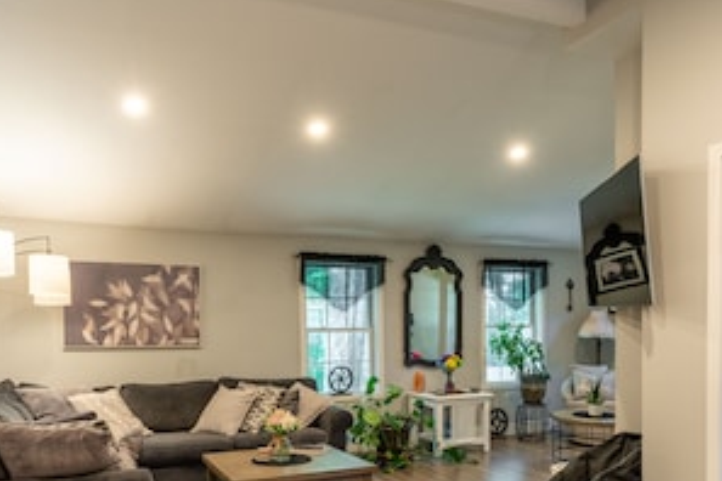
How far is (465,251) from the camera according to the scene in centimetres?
748

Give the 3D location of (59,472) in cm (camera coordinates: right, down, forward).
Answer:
(-132, 103, 265)

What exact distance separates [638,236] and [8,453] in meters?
2.98

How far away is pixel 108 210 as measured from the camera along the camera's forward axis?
18.5 feet

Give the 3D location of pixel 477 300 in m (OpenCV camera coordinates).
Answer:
(1.39, 0.75, 7.43)

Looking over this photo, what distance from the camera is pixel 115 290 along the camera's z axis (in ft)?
19.0

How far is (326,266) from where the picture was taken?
6.75 m

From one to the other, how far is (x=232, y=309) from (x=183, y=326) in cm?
51

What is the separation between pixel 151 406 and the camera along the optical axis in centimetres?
530

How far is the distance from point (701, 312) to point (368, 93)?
8.47 ft

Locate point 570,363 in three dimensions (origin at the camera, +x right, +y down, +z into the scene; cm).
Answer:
(267, 160, 780)

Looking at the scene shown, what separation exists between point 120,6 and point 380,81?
1595 mm

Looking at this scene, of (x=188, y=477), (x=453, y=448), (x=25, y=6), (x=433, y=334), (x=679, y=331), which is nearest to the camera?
(x=679, y=331)

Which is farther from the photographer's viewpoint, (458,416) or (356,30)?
(458,416)

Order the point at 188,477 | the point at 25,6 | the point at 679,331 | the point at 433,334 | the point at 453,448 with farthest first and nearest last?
the point at 433,334 → the point at 453,448 → the point at 188,477 → the point at 25,6 → the point at 679,331

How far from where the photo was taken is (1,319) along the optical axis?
5410 mm

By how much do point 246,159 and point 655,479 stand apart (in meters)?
3.67

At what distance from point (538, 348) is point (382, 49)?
15.4ft

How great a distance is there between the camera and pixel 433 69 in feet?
14.0

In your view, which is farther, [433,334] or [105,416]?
[433,334]

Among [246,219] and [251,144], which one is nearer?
[251,144]

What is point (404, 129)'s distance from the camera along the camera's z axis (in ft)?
16.1

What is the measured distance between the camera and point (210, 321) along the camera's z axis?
6.15m
